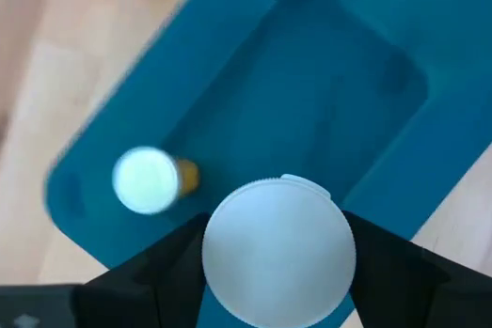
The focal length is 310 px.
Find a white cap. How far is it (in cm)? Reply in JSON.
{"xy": [278, 245], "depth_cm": 8.6}
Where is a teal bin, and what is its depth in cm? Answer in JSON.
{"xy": [356, 94], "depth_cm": 18.2}
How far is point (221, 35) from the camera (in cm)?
16.4
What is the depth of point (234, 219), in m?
0.088
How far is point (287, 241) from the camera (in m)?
0.086
